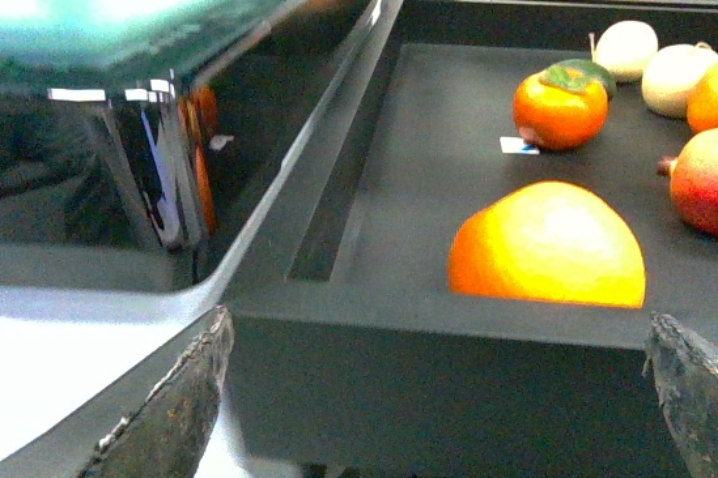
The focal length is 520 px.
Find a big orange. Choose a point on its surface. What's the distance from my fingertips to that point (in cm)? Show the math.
Where the fingertips would meet: at (437, 328), depth ~ 10.2 cm
Big orange: at (548, 246), depth ~ 21.7 cm
Forward = object depth - fingertip depth = 21.7 - 10.2 = 11.5 cm
Right of the fingertips ~ 5.6 cm
Down from the fingertips ~ -1.0 cm
Total distance = sqrt(forward**2 + right**2 + down**2) = sqrt(11.5**2 + 5.6**2 + (-1.0)**2) = 12.8 cm
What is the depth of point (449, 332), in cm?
16.9
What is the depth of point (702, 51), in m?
0.538
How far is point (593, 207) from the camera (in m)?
0.237
